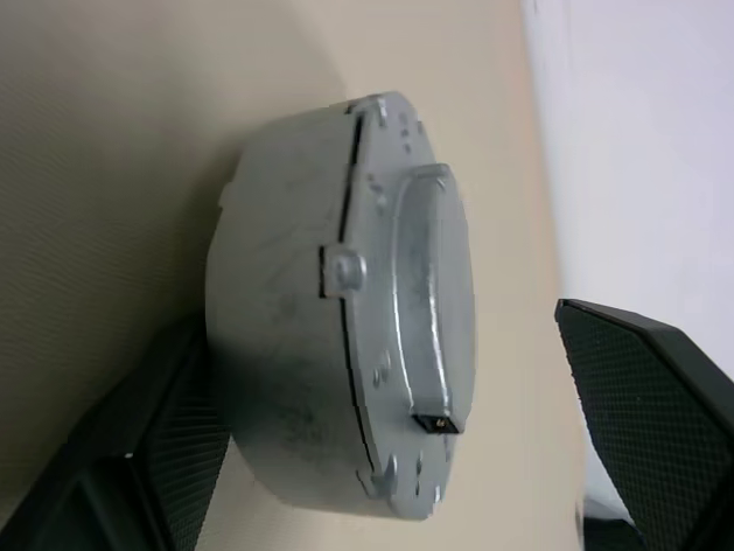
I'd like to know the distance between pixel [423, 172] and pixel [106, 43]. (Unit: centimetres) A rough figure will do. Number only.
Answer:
6
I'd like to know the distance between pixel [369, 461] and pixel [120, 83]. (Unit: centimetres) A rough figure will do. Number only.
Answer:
8
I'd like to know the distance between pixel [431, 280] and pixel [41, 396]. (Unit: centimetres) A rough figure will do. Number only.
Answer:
6
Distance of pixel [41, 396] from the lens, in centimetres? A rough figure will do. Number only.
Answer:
7
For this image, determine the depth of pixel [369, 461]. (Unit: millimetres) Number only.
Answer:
70
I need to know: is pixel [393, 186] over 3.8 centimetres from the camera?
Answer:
yep
